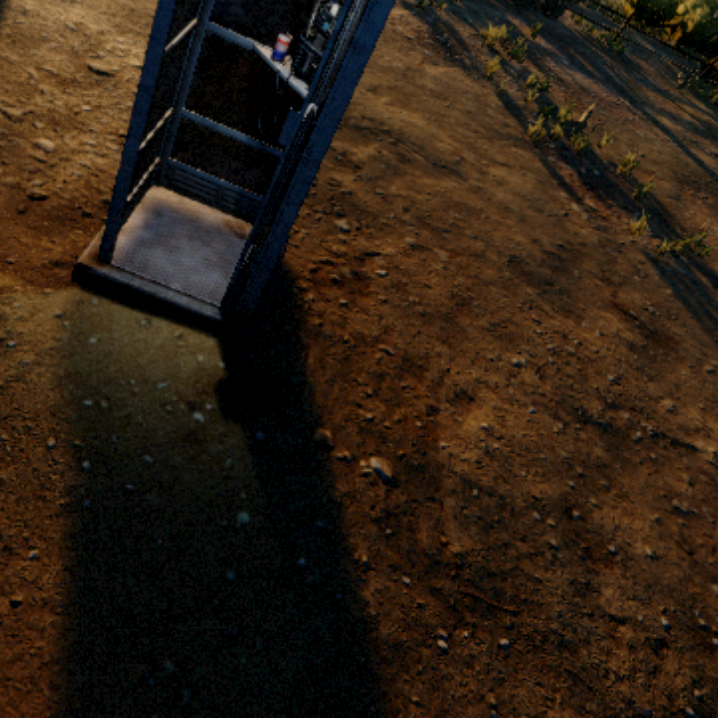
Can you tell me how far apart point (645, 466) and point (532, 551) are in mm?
1582

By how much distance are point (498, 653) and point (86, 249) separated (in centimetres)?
313

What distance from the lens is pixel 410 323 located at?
488 cm

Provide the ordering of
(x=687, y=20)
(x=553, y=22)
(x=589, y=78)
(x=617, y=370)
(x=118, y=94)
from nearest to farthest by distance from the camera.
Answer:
(x=118, y=94), (x=617, y=370), (x=589, y=78), (x=553, y=22), (x=687, y=20)

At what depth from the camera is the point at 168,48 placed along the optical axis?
121 inches

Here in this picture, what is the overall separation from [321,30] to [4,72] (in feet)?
9.97

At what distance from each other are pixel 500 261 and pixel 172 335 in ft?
11.5

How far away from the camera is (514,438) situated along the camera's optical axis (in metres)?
4.46

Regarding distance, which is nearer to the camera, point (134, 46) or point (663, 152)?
point (134, 46)

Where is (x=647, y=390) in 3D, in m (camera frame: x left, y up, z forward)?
(-2.42, -0.22, 5.69)

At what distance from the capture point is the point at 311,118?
10.7 ft

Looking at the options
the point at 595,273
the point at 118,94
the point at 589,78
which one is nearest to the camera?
the point at 118,94

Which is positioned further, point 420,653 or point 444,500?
point 444,500

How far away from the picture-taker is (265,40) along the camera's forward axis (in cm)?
363

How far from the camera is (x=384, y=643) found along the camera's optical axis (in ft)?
10.4

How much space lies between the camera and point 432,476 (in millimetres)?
3940

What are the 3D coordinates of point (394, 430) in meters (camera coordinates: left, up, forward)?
(-0.21, -0.41, 4.04)

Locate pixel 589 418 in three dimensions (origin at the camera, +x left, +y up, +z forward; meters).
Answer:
(-1.71, -0.40, 5.04)

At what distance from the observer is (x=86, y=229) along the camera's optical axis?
3997 mm

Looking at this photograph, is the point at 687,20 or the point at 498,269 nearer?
the point at 498,269

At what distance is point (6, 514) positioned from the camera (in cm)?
274

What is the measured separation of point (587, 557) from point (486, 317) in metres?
2.01

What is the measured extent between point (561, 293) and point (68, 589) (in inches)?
198
